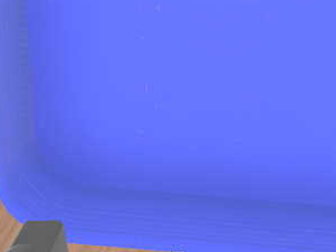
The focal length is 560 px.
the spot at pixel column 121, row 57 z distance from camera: 28.9cm
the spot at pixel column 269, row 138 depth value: 29.9cm
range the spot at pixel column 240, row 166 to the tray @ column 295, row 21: 8.7cm
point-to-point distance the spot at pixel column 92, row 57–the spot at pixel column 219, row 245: 11.5cm
